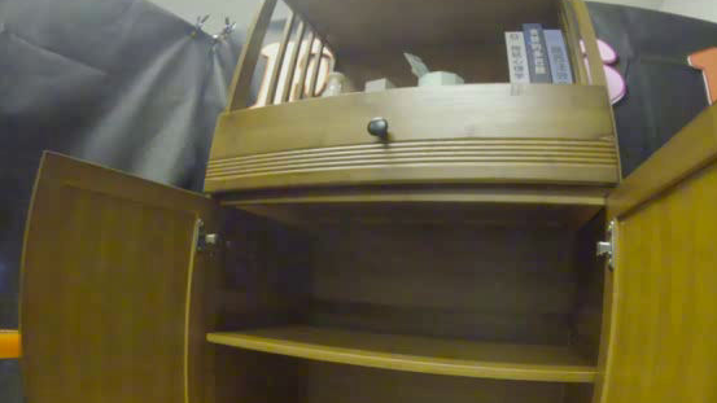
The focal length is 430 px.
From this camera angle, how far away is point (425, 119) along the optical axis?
51.1 cm

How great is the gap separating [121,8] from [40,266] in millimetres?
957

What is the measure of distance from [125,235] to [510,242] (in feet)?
2.221

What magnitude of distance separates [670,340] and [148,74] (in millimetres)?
1284

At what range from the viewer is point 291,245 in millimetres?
835

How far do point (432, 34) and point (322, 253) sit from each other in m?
0.674

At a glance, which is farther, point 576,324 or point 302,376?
point 302,376

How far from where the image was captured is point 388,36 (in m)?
1.013

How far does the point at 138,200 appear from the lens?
0.509m

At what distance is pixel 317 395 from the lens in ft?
2.668

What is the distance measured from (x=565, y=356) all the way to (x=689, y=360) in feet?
1.169

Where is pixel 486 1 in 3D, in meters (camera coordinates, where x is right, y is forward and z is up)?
(0.270, 0.813, 0.528)

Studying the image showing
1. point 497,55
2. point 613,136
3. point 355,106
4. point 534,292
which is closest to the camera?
point 613,136

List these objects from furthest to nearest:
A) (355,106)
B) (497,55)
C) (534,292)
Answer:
(497,55) → (534,292) → (355,106)

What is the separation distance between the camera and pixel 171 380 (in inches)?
20.16

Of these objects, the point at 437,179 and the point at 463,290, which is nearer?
the point at 437,179

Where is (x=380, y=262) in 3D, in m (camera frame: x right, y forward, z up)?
(0.046, 0.852, -0.143)

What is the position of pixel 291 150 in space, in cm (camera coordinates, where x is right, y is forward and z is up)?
(-9.4, 57.1, 8.1)

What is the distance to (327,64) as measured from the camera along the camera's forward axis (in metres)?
1.110

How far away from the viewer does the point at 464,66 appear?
974 mm

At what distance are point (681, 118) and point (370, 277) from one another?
856mm

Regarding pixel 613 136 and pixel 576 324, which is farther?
pixel 576 324

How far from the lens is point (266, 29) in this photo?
0.785 m
